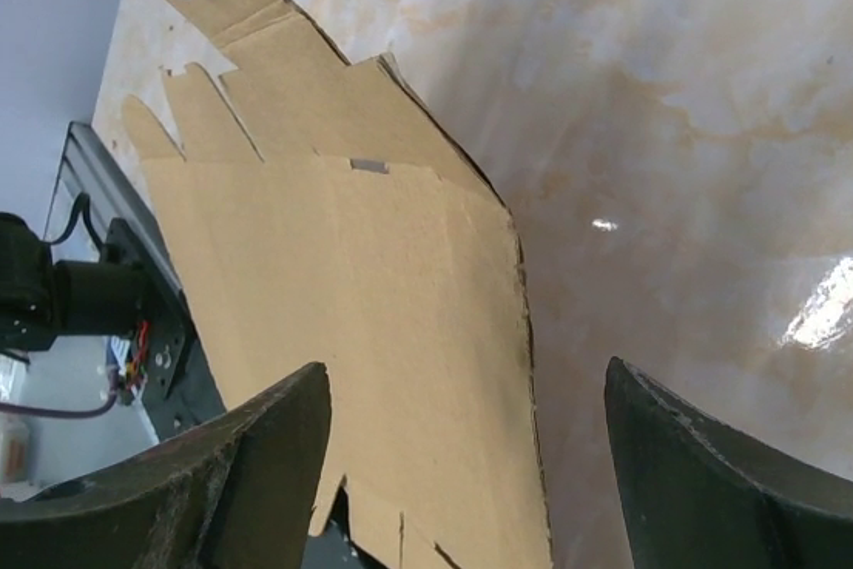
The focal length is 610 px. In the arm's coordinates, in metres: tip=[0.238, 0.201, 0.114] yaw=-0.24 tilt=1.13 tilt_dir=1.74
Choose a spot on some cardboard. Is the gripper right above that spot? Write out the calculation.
Cardboard: at (338, 235)
Spot straight below the gripper: (647, 370)
Offset right in the image ≈ -0.088 m
Offset up in the image ≈ 0.051 m
Image right, in the arm's axes = (cos(yaw), sin(yaw)) = (cos(-0.24), sin(-0.24)) = (0.971, -0.238)
Image up, in the arm's axes = (-sin(yaw), cos(yaw)) = (0.238, 0.971)
Move = offset right × image right + offset up × image up = -0.088 × (0.971, -0.238) + 0.051 × (0.238, 0.971) = (-0.073, 0.070) m
New position = tip + move = (0.238, 0.201) + (-0.073, 0.070) = (0.165, 0.271) m
Length of the move = √((-0.073)² + 0.070²) = 0.101 m
Lined up (within 0.02 m)? 0.101 ≥ 0.02, so no
